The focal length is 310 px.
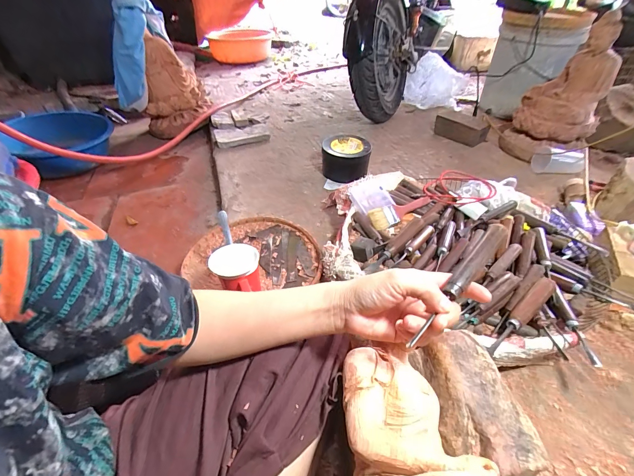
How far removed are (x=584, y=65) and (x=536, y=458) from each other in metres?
1.206

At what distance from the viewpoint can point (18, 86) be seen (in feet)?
5.355

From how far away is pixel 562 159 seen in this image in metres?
0.955

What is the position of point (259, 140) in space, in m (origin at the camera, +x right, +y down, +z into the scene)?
(-0.230, -0.390, 1.243)

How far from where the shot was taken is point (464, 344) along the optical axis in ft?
1.384

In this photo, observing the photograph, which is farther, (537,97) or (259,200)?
(537,97)

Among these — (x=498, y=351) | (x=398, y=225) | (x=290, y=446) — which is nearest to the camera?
(x=290, y=446)

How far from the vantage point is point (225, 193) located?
37.06 inches

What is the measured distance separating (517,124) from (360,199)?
752 millimetres

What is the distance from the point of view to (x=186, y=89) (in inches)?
53.99

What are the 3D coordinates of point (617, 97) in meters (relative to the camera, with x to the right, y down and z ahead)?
(1.072, -0.500, 1.110)

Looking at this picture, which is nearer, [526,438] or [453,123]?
[526,438]

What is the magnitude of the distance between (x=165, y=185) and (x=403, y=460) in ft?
3.612

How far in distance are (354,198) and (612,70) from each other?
903 mm

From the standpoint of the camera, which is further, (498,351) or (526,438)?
(498,351)

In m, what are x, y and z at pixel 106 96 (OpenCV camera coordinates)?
(-1.089, -0.729, 1.606)

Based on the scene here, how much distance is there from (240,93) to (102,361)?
188.3 centimetres

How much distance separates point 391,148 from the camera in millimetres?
1223

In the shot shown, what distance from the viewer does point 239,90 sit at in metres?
1.889

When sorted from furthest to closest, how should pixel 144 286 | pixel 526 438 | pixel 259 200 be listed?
pixel 259 200
pixel 526 438
pixel 144 286

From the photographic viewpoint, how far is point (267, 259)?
27.55 inches

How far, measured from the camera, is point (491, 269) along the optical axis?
0.551 m

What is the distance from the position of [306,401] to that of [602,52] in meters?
1.324
